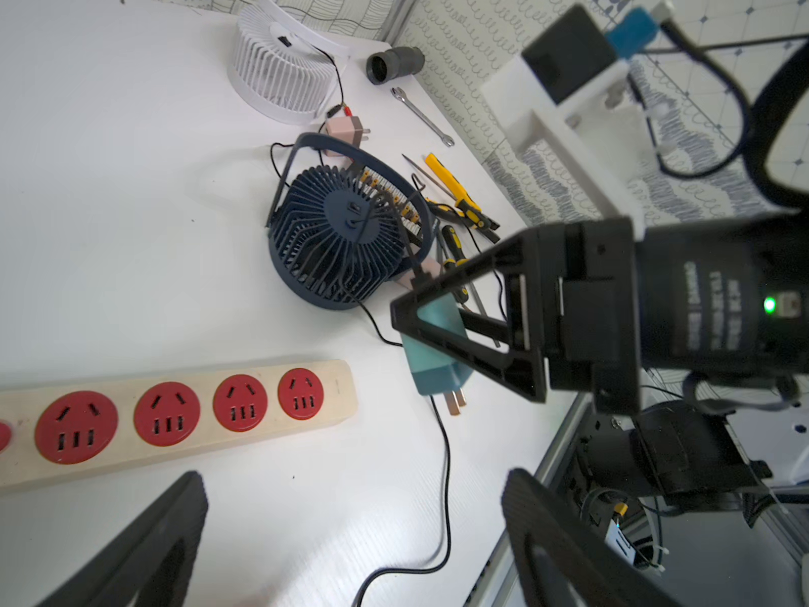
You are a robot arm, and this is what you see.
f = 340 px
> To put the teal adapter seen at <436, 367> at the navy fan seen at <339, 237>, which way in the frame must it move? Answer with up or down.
Up.
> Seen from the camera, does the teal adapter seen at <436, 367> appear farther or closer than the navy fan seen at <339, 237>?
Closer.
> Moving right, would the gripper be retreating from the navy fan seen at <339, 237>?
Yes.
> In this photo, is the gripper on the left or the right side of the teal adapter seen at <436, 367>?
Left.
